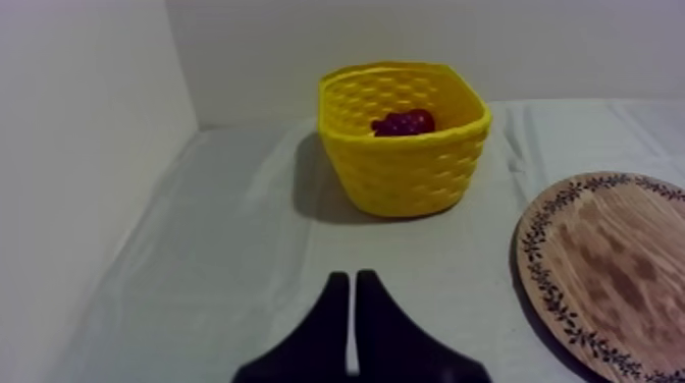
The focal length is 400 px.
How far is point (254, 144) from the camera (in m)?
0.66
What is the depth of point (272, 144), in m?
0.64
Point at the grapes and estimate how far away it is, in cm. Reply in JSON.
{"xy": [404, 123], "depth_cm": 52.1}
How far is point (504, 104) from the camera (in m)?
0.65
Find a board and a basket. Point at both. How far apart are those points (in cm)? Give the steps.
Board: at (612, 266), depth: about 33.3 cm
Basket: at (407, 173), depth: about 40.1 cm
Difference in the image plane: about 23.3 cm
Depth difference = 40.1 - 33.3 = 6.8 cm
Straight-line distance = sqrt(difference in the image plane^2 + depth difference^2) = sqrt(23.3^2 + 6.8^2) = 24.3 cm
